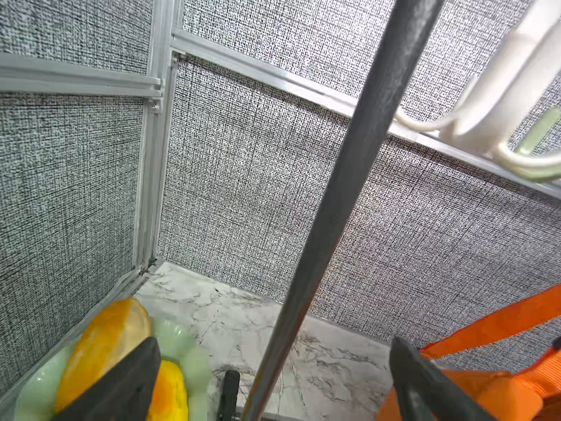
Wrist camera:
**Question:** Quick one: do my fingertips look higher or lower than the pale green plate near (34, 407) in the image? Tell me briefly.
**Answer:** The fingertips are higher in the image.

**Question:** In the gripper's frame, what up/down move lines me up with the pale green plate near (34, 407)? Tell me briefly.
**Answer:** The gripper should go 23.2 cm down.

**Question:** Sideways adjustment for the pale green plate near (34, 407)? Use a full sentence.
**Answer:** The left-right offset of the pale green plate near (34, 407) with respect to the end effector is 28.4 cm to the left.

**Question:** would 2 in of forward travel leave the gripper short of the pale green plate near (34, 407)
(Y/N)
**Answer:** Y

